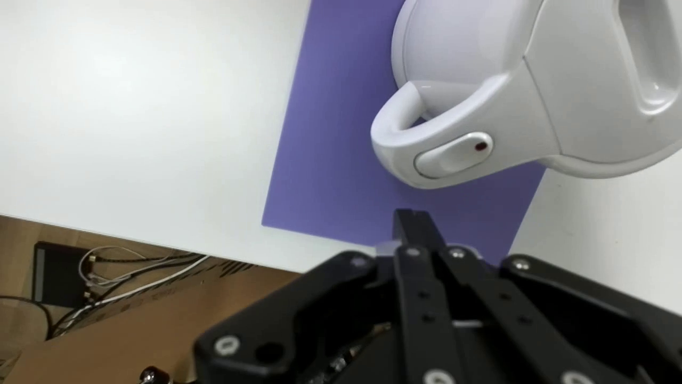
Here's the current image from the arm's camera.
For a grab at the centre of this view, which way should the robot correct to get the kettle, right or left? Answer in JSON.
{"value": "right"}
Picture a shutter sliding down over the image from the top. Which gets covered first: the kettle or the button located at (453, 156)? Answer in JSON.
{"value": "the kettle"}
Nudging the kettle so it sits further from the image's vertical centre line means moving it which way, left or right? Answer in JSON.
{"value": "right"}
